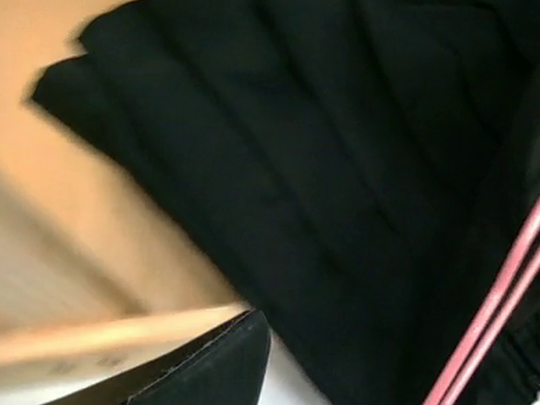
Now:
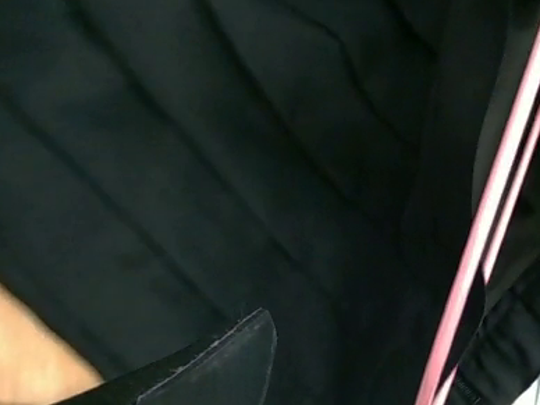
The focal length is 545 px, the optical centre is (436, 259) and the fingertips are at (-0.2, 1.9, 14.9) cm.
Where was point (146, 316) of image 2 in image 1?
[273, 245]
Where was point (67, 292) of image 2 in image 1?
[213, 216]
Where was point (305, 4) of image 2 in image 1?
[434, 26]
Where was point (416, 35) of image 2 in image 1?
[522, 56]
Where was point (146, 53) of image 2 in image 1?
[305, 42]
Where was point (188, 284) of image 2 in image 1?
[309, 227]
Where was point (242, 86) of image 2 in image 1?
[374, 81]
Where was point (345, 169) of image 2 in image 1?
[446, 159]
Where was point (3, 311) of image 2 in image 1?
[157, 225]
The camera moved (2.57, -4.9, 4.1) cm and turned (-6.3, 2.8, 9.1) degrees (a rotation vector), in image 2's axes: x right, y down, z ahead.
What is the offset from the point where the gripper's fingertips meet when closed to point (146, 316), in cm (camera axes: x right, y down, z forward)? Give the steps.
Match in image 1: (273, 245)
Lens distortion: small
With the camera's turn undone = (273, 245) rotated by (6.3, -2.8, -9.1) degrees = (237, 213)
Disparity in y = 213 - 316 = -103 px
Pixels from centre = 213 - 259 = -46 px
Depth = (focal length * move down - pixels from centre * move ahead) / disparity = (545 * (-4.9) - (-46) * 4.1) / (-103) = (-2670.5 - (-188.6)) / (-103) = -2481.9 / (-103) = 24.1 cm
Right of the camera = (x - centre x) * depth / focal length = (146 - 436) * 24.1 / 545 = -12.8 cm
Down from the camera = (y - centre y) * depth / focal length = (316 - 259) * 24.1 / 545 = 2.5 cm
From the fingertips = (right, down, depth) - fingertips = (-12.8, 2.5, 24.1) - (-0.2, 1.9, 14.9) = (-12.6, 0.6, 9.2) cm
Between the fingers? no
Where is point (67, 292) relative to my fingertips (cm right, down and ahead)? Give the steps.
Match in image 1: (213, 216)
Lens distortion: small
With the camera's turn undone = (213, 216) rotated by (6.3, -2.8, -9.1) degrees = (170, 193)
Disparity in x = 170 - 67 = 103 px
Pixels from centre = 170 - 436 = -266 px
Depth = (focal length * move right - pixels from centre * move ahead) / disparity = (545 * 2.57 - (-266) * 4.1) / 103 = (1400.65 - (-1090.6)) / 103 = 2491.25 / 103 = 24.2 cm
Right of the camera ~ -16.6 cm
Down from the camera ~ 1.5 cm
From the fingertips = (right, down, depth) - fingertips = (-16.6, 1.5, 24.2) - (-0.2, 1.9, 14.9) = (-16.4, -0.4, 9.3) cm
Between the fingers? no
